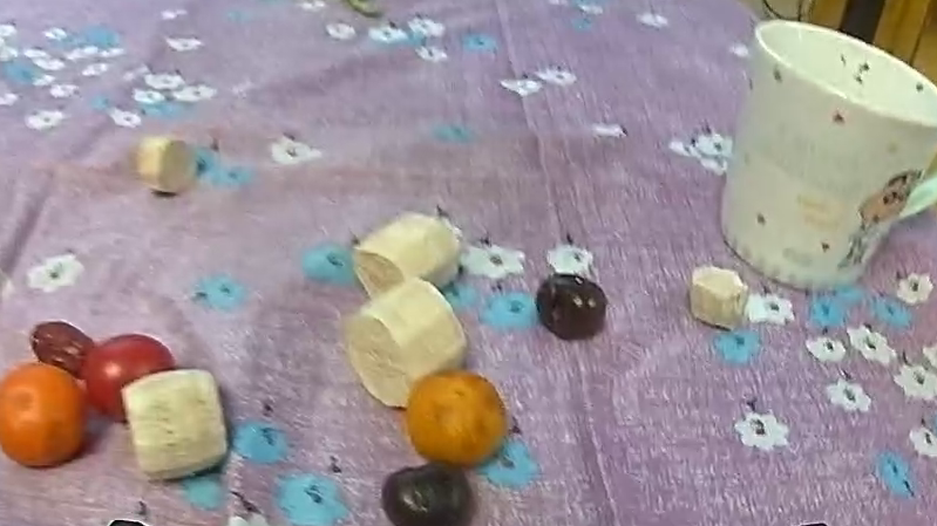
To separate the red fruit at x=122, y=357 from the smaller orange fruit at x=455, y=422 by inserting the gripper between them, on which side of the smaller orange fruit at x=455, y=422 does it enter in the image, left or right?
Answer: Left
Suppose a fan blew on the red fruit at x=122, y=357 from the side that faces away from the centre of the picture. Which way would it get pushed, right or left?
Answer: Right
